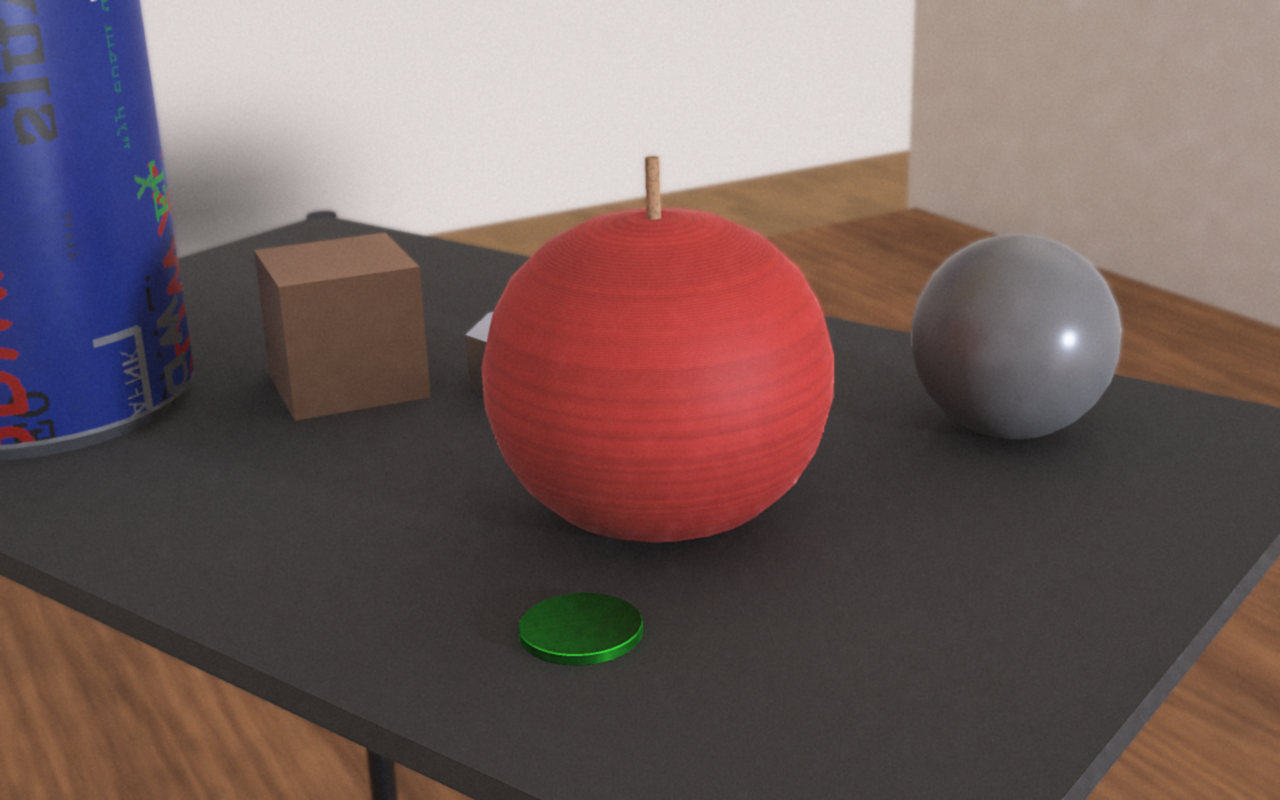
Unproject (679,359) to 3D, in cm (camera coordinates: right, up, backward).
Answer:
(0.6, 0.6, -24.3)

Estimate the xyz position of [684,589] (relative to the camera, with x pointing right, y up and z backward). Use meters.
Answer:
(0.007, -0.031, -0.259)

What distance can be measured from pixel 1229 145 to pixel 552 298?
0.966m

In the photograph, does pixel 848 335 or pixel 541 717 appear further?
pixel 848 335

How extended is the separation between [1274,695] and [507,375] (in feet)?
1.731

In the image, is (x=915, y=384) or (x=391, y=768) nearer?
(x=915, y=384)

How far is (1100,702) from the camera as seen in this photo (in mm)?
224

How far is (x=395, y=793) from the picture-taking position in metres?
0.563

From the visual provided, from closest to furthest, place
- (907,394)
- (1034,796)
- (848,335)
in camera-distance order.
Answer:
(1034,796), (907,394), (848,335)

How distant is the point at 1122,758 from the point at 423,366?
412mm

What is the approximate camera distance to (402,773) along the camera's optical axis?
642mm

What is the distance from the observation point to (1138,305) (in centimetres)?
115.1

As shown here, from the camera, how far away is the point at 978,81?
1.312 meters

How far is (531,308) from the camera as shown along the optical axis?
0.830 ft

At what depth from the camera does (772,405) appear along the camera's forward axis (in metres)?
0.249

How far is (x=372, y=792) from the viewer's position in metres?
0.561

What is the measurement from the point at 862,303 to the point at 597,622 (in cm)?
95.0
